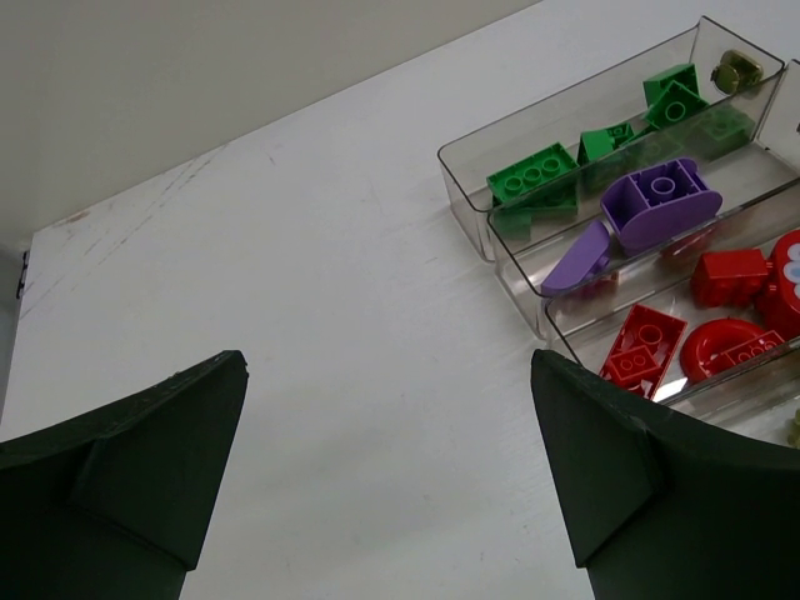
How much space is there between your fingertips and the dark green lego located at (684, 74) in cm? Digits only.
36.9
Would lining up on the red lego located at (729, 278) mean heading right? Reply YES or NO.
YES
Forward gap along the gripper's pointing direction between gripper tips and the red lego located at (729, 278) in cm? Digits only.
11.3
